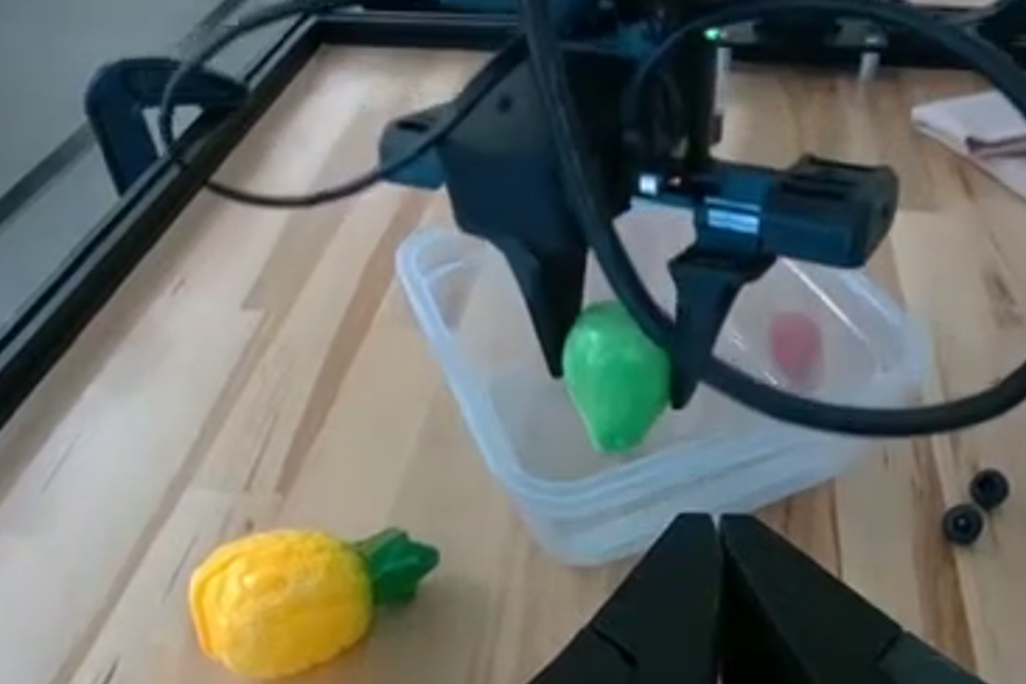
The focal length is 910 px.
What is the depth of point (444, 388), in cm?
41.5
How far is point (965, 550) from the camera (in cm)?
34.9
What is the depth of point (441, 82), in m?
0.65
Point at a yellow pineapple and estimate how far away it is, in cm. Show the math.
Pixel: (292, 601)
Opposite edges: (189, 605), (402, 605)
Size in the image = 402 - 189 = 213 px
True size: about 7.1 cm
Depth = focal length * true size / size in the image = 910 * 7.1 / 213 = 30.3 cm
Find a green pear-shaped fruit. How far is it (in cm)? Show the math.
Pixel: (618, 377)
Opposite edges: (584, 308), (647, 433)
Size in the image = sqrt((647 - 584)^2 + (433 - 308)^2) = 140 px
True size: about 5.1 cm
Depth = focal length * true size / size in the image = 910 * 5.1 / 140 = 33.1 cm
